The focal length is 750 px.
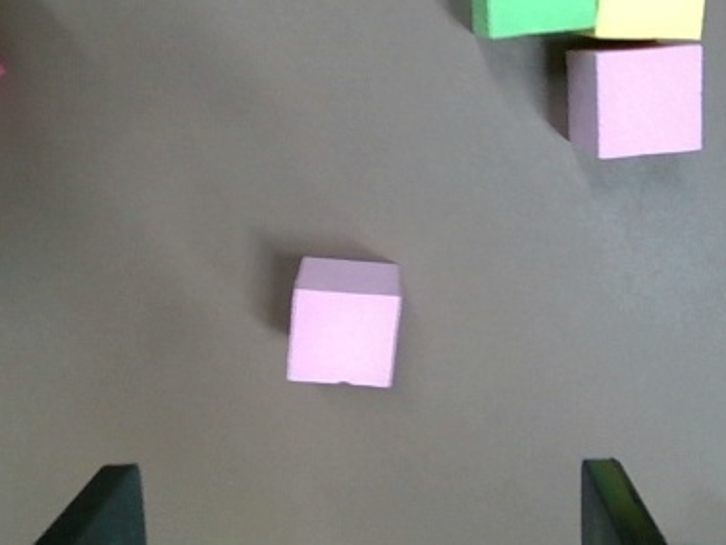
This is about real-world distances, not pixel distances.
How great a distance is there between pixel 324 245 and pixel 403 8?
15.9 cm

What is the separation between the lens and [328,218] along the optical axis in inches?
19.05

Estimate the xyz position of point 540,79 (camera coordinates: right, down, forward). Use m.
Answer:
(0.111, -0.120, 0.452)

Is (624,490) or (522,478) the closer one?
(624,490)

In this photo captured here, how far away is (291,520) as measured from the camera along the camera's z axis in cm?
55.9

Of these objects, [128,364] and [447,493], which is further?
[447,493]

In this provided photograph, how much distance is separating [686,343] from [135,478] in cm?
44.7

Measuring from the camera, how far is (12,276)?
498mm

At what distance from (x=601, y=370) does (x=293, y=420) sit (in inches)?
8.54

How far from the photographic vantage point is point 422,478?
1.798 ft

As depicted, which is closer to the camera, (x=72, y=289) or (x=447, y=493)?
(x=72, y=289)

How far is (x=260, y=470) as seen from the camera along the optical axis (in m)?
0.55

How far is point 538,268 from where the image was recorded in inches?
19.42

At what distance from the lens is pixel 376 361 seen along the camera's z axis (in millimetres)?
453

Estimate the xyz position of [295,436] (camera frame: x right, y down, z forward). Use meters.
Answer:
(-0.046, 0.113, 0.537)

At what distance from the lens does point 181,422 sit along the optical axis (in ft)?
1.75

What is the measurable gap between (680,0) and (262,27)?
0.791 feet

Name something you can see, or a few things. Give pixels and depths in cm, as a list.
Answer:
- lone pink block [343,322]: 44.5 cm
